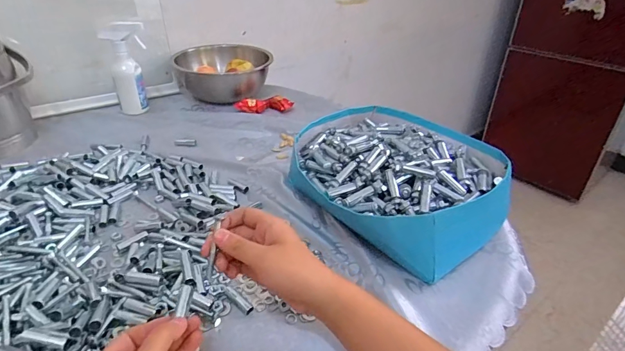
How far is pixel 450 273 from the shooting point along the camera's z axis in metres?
0.468

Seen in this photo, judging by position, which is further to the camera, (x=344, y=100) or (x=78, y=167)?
(x=344, y=100)

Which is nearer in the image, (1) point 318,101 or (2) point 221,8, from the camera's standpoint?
(1) point 318,101

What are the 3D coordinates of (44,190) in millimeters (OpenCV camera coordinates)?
(-386, 22, 544)

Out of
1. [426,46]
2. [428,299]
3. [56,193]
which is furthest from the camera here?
[426,46]

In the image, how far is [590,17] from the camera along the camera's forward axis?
57.65 inches

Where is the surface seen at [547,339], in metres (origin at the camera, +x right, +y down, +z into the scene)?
(0.799, 0.556, 1.293)

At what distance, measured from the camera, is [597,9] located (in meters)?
1.438

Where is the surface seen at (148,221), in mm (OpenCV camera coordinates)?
(-230, 64, 530)

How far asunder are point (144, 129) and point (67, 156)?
0.508 ft

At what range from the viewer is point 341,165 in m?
0.501

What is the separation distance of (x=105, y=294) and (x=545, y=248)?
164.8cm

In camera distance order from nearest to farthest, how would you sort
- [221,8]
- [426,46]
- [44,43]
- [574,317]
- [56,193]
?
[56,193] → [44,43] → [221,8] → [574,317] → [426,46]

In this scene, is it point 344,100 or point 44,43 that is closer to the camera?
point 44,43

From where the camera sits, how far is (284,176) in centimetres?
62.2

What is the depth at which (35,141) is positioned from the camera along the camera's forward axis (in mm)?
718

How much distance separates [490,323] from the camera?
413 mm

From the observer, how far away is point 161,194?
579mm

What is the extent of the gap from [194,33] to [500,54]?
58.85 inches

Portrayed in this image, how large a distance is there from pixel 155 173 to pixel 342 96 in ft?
2.940

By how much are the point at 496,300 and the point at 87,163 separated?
2.050 feet

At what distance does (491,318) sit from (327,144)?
0.956ft

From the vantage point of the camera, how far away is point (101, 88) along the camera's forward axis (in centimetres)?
86.6
